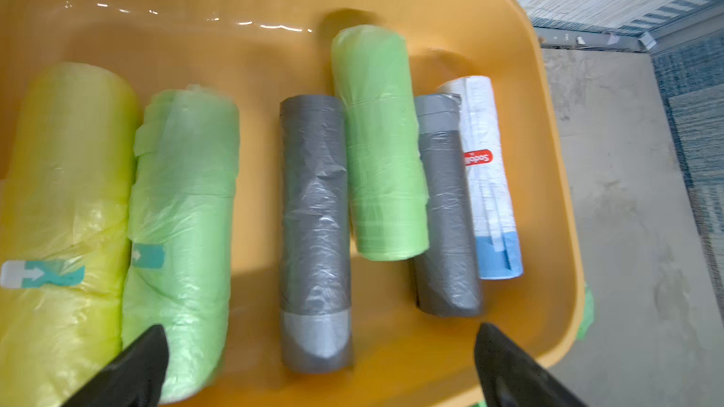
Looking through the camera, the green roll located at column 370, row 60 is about 19.6 cm away.
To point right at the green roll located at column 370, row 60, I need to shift 3.0 cm to the right and 5.1 cm up.
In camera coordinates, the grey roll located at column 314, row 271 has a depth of 16.4 cm.
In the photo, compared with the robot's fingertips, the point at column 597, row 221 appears higher.
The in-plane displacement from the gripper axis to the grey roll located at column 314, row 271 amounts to 0.5 cm to the left and 3.5 cm down.
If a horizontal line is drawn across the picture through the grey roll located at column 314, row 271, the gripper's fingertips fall below it.
